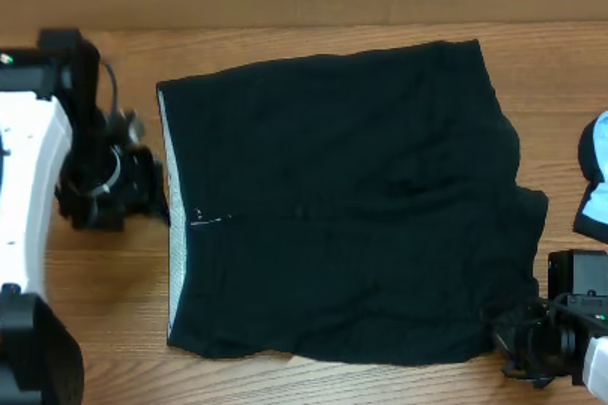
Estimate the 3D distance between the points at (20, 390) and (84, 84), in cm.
27.5
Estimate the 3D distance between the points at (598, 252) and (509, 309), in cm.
14.0
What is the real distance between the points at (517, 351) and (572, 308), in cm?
12.5
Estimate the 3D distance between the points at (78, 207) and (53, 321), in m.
0.257
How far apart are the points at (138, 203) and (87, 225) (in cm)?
6.4
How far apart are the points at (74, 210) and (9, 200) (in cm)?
21.9
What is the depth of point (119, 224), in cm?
80.9
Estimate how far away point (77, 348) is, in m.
0.539
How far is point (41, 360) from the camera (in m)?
0.470
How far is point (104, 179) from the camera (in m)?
0.686
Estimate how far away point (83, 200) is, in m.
0.720
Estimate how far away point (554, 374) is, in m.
0.817
